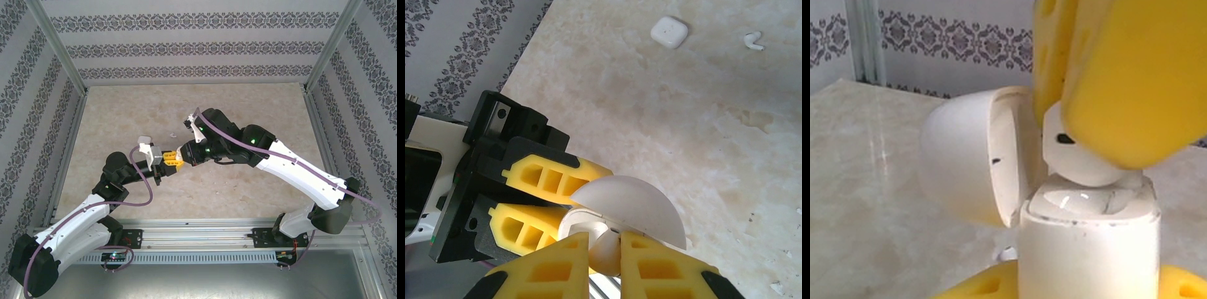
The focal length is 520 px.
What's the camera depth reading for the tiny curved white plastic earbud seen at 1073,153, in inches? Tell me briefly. Roughly 3.2 inches from the viewpoint.
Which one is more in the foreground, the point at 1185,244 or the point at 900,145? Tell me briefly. The point at 1185,244, I think.
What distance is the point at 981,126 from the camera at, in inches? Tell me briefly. About 3.4 inches.
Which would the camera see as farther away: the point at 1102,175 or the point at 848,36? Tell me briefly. The point at 848,36 is further.
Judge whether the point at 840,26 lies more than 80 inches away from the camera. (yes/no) No.
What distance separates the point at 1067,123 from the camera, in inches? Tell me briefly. The depth is 3.0 inches.
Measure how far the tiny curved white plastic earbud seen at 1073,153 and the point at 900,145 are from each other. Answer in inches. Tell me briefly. Straight line: 25.3 inches.
